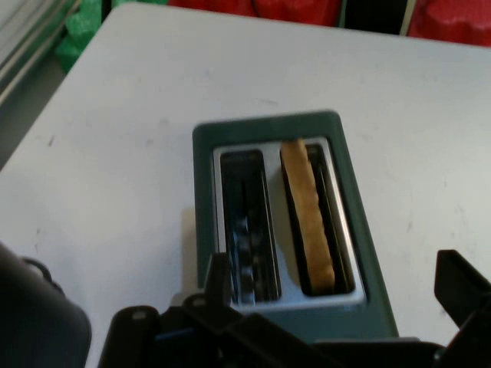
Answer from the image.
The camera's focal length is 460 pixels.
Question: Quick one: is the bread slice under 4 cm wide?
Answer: yes

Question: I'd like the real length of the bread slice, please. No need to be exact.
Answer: approx. 11 cm

